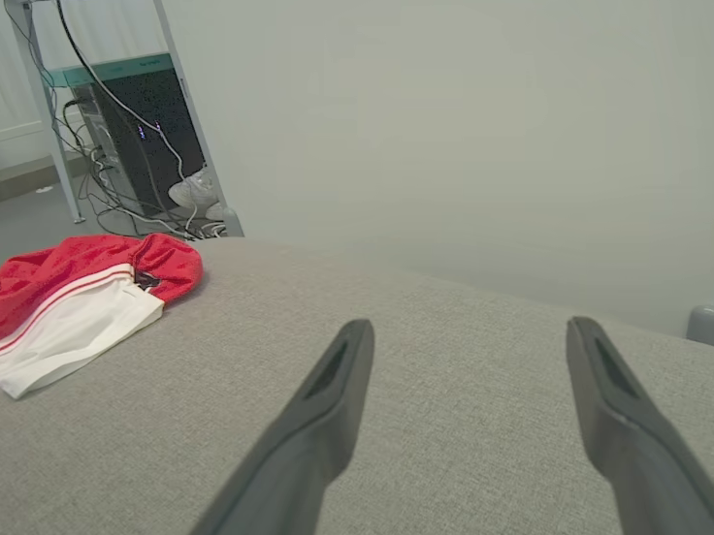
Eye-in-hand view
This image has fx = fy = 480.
Operator: Could you estimate how much farther the surface at (522,342) is from the camera than the surface at (518,517)? Answer in cm. Roughly is fine. Digits only.
Robot: 13
Operator: In three-dimensional space, how far apart are the surface at (303,226) and the surface at (518,517)? Answer in cm. Roughly is fine. Digits only.
Robot: 85
Operator: quick check: the surface at (545,38) or the surface at (136,185) closer to cam?
Robot: surface at (545,38)
